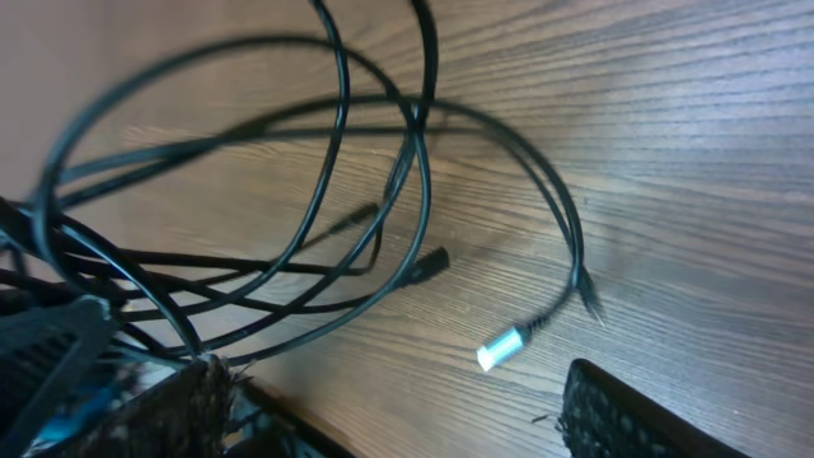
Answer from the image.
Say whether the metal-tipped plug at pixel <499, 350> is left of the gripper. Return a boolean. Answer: False
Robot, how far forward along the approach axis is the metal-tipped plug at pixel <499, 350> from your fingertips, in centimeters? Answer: ~21.0 cm
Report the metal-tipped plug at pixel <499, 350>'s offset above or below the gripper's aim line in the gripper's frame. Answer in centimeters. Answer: Down: 17.5 cm
